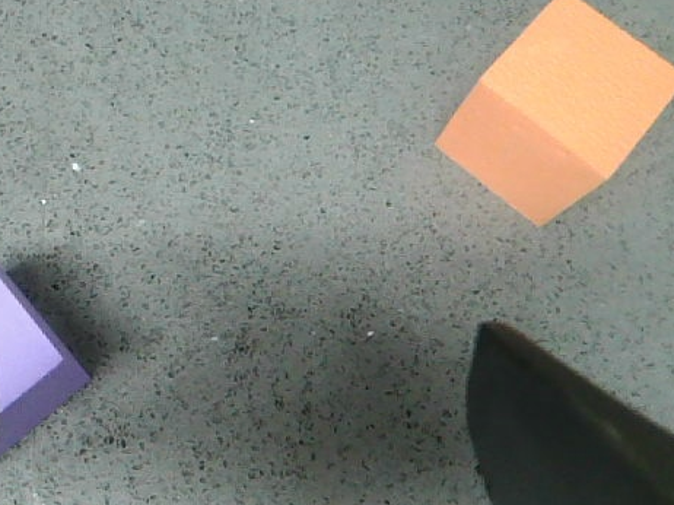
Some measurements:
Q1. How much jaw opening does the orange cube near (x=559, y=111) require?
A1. Best guess: 5.9 centimeters.

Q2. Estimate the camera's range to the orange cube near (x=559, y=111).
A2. 27.7 centimeters from the camera.

